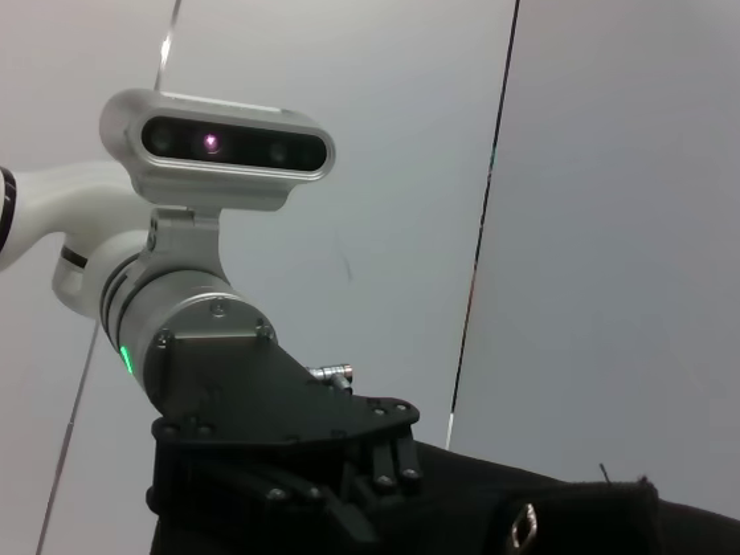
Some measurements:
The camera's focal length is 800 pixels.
### Depth order question: does the spot at pixel (182,248) come after the spot at pixel (505,412) going away from the camera?
(a) No
(b) Yes
(a)

### What's the range from the camera to the spot at pixel (92,431)?
(a) 74.4 cm
(b) 47.7 cm
(a)

### Is the spot at pixel (520,310) set back farther from the camera than the spot at pixel (465,98)?
(a) No
(b) Yes
(a)

